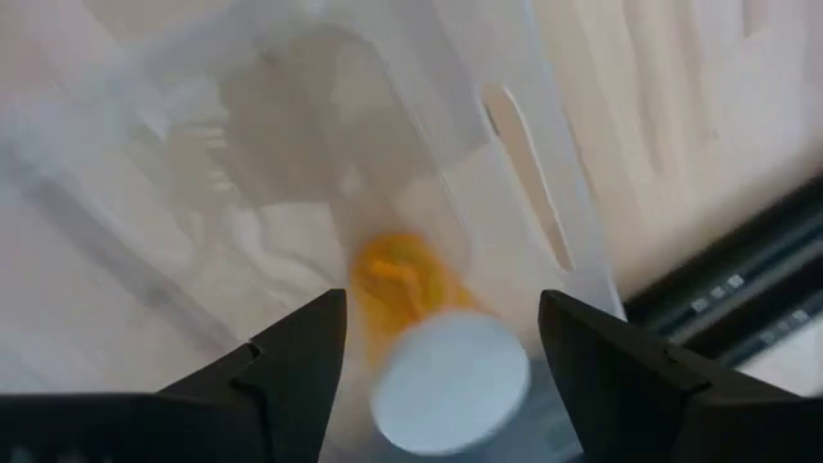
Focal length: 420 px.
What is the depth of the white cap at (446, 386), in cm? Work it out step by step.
Real span ≈ 4.4 cm
Opposite edges: (391, 441), (505, 328)
Span in the image = sqrt((505 - 391)^2 + (441 - 328)^2) = 161 px
Depth = focal length * real span / span in the image = 420 * 4.4 / 161 = 11.5 cm
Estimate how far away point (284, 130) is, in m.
0.145
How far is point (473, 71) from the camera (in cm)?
15.4
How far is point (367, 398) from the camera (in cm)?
19.7
